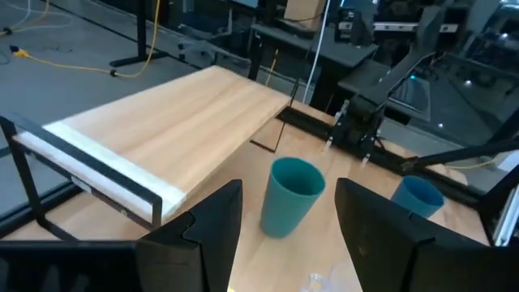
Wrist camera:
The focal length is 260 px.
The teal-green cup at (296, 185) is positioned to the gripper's right.
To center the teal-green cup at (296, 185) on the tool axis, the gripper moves 1.9in to the right and 6.1in down.
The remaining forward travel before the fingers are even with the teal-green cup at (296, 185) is 11.8in.
